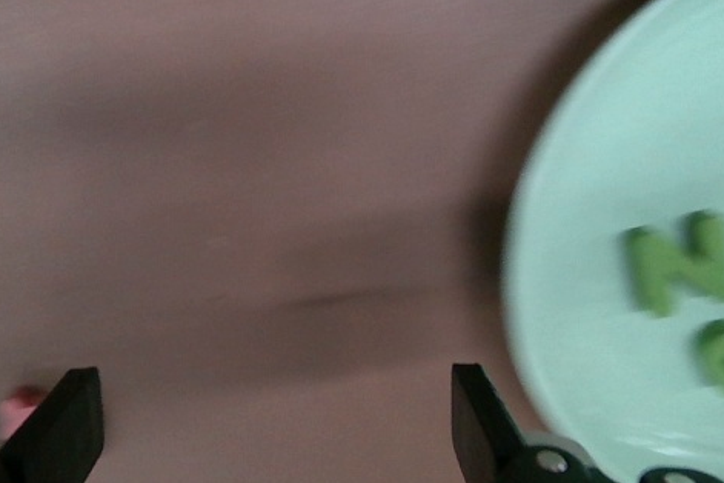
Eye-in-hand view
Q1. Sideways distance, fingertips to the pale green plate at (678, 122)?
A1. Right: 12.8cm.

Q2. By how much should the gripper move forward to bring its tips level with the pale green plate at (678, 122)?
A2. 3.4cm.

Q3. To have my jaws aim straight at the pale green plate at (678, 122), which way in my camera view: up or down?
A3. Up.

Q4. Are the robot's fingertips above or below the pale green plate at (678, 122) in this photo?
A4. Below.

